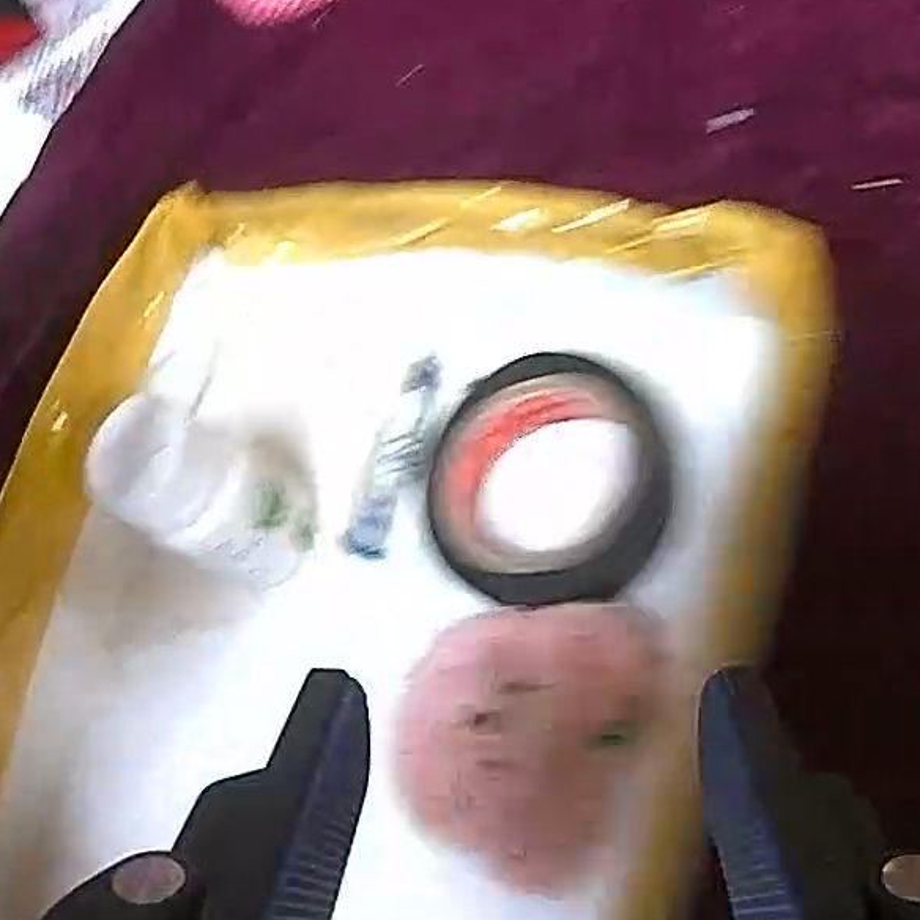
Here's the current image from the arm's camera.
the fuzzy pink ball aperture needed: 49 millimeters
